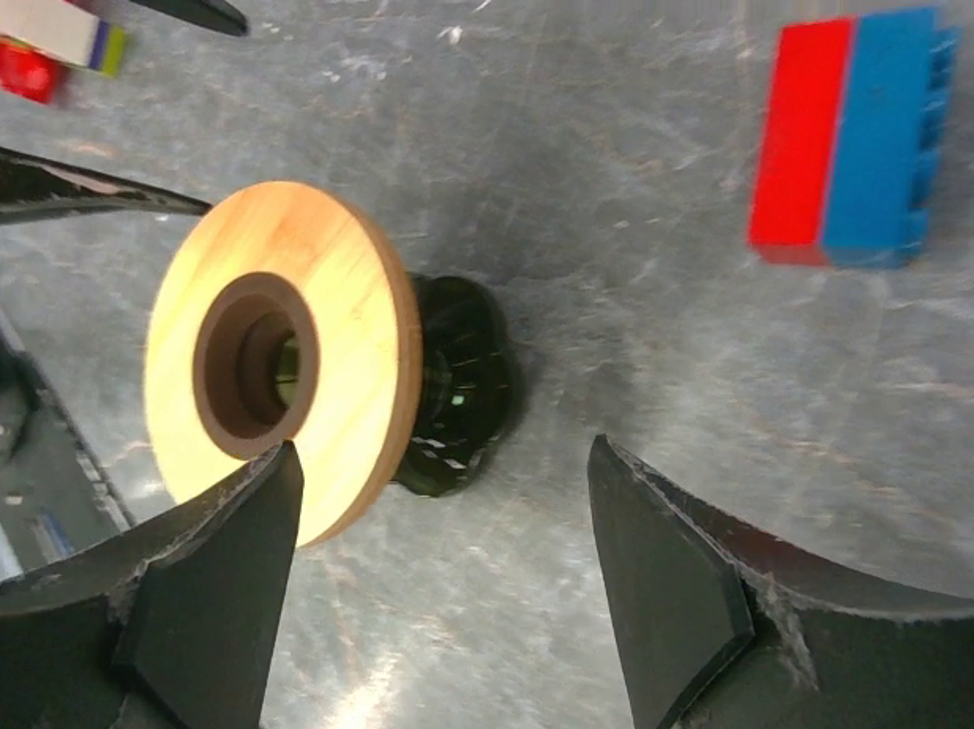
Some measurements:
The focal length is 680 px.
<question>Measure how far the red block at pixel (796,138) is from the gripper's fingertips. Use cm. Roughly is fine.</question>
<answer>Roughly 14 cm</answer>
